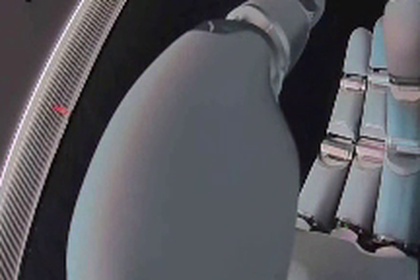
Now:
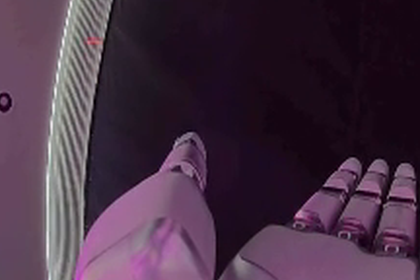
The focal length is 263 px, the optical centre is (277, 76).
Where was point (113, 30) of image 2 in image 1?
[83, 104]
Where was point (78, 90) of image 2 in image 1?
[36, 154]
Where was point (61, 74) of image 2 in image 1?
[22, 132]
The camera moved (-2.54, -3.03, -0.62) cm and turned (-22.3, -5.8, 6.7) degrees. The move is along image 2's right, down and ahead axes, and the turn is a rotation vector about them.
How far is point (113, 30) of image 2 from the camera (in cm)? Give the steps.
In image 1: (83, 104)
Lens distortion: too large to triangulate
Depth ≈ 116.7 cm
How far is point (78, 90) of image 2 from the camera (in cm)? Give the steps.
In image 1: (36, 154)
Lens distortion: too large to triangulate
Depth ≈ 109.5 cm
